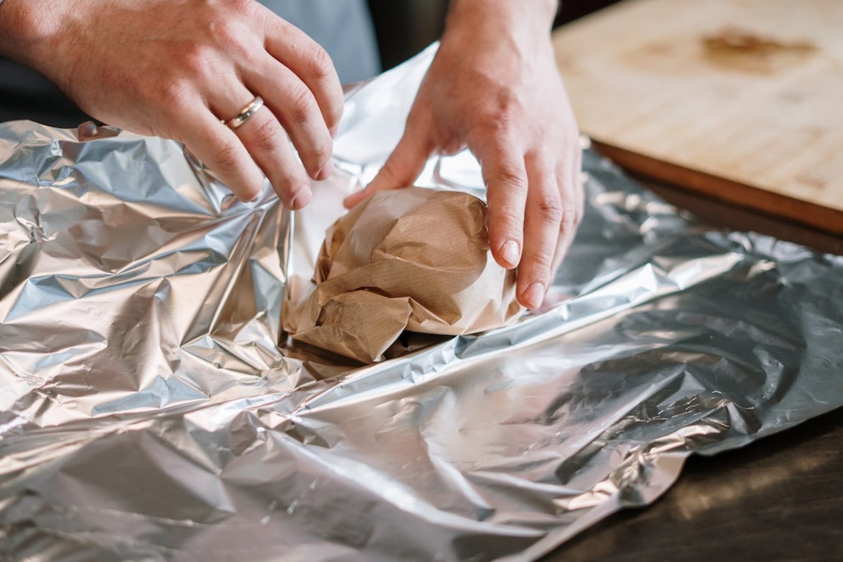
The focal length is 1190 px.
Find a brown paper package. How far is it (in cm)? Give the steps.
Location: (402, 275)
Edge pixels: (284, 312), (488, 248)
Size in pixels = √((488 - 284)² + (312 - 248)²) = 214 px
Actual size ≈ 12.0 cm
Distance = focal length · actual size / size in pixels = 1190 · 12.0 / 214 = 66.7 cm
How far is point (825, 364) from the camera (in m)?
0.668
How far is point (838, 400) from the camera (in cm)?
63.9
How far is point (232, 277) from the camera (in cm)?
70.3
